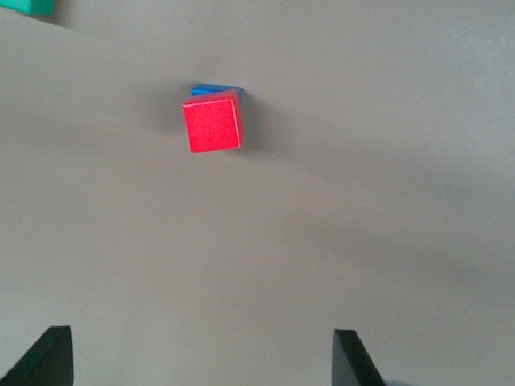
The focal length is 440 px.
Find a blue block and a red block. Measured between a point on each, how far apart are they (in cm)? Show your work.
Blue block: at (204, 88), depth ≈ 47.1 cm
Red block: at (214, 123), depth ≈ 41.9 cm
Difference across the image ≈ 4.5 cm
Depth difference = 47.1 − 41.9 = 5.2 cm
Distance = √(difference across the image² + depth difference²) = √(4.5² + 5.2²) = 6.9 cm
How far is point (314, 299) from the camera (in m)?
0.583
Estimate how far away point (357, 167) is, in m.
0.523
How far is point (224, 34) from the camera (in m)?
0.487
